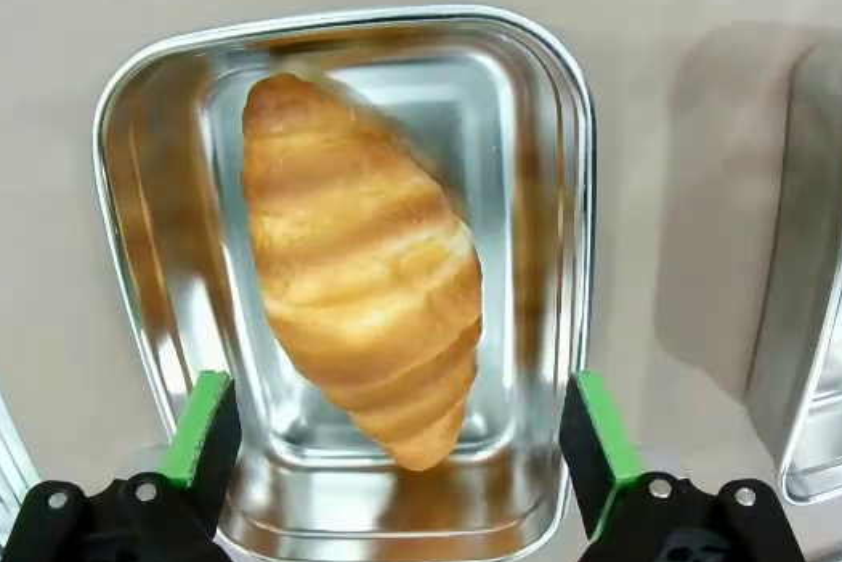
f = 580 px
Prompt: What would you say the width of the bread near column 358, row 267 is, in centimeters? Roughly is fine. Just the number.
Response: 6

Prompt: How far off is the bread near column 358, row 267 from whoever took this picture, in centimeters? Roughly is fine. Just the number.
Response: 16

